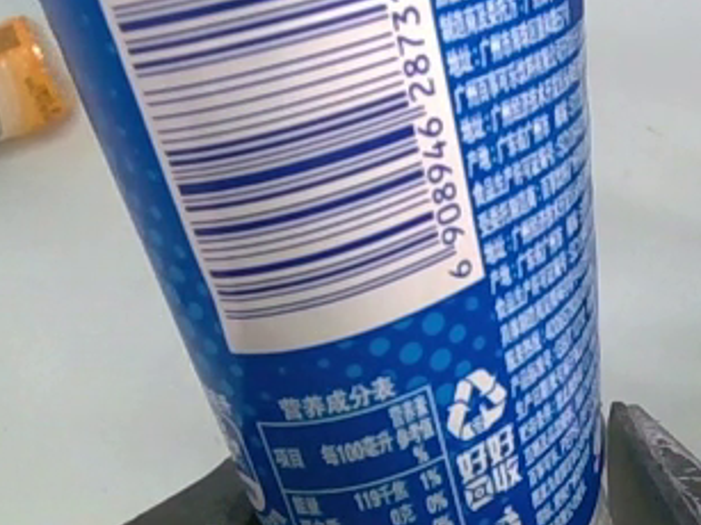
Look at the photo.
Depth order question: does the spot at x=65, y=291 come after the spot at x=444, y=128 going away from the camera? Reply YES or NO.
YES

Compare the spot at x=430, y=69 with the spot at x=224, y=494: which one is closer to the camera?
spot at x=430, y=69

Please verify whether the lens is less than 4.5 cm from the spot at x=505, y=503. Reply YES or NO.
NO

